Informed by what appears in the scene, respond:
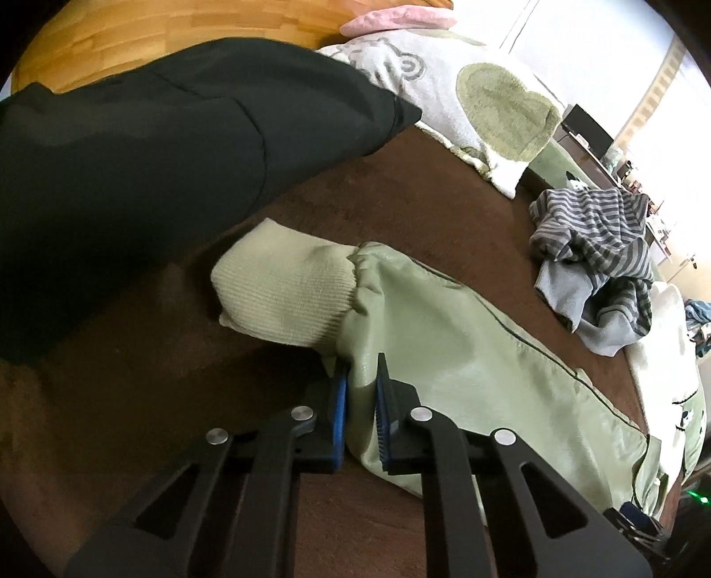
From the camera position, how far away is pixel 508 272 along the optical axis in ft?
0.893

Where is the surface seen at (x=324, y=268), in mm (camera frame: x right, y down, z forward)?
(-15, -10, 136)

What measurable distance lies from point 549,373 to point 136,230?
292 mm

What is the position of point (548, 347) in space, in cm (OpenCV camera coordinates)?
(20.0, 6.0, 23.0)

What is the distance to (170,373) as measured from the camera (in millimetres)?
106

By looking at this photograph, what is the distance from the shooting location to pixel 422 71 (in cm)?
42.7

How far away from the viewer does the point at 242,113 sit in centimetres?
12.3

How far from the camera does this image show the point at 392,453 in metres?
0.062

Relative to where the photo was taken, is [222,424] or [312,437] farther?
[222,424]

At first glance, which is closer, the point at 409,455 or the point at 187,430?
the point at 409,455

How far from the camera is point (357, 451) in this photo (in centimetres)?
10.3

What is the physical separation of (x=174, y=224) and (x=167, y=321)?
0.050 meters

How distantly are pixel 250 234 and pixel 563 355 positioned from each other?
322 mm

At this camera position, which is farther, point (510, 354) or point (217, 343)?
point (510, 354)

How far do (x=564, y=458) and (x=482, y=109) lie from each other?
0.557 meters

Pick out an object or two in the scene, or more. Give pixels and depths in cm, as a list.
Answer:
- green jacket (467,356): 14.3 cm

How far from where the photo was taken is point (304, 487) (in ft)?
0.331

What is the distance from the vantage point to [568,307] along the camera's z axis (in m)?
0.262
